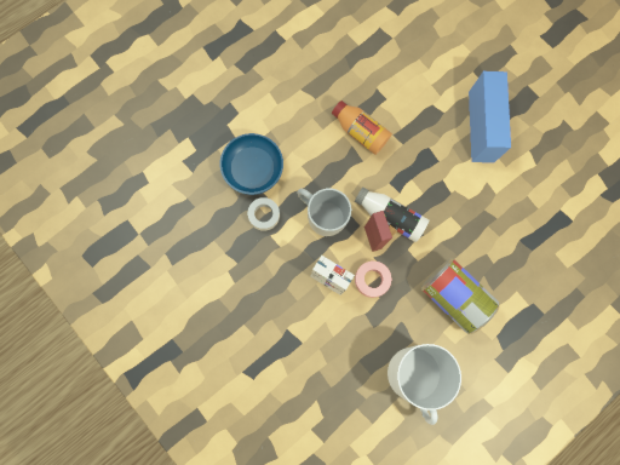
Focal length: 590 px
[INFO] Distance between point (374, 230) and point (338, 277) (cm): 10.1 cm
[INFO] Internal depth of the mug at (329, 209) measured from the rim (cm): 6.7 cm
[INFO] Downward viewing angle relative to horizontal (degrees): 78 degrees
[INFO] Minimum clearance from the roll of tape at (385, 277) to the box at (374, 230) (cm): 1.9 cm
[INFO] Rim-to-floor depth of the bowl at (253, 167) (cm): 2.4 cm
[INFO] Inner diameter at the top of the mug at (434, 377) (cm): 9.2 cm
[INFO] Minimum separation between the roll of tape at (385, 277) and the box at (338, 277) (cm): 1.1 cm
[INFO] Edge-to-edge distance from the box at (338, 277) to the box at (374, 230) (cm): 6.7 cm
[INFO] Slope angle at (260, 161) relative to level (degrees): 0 degrees
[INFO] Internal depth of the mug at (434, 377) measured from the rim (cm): 10.5 cm
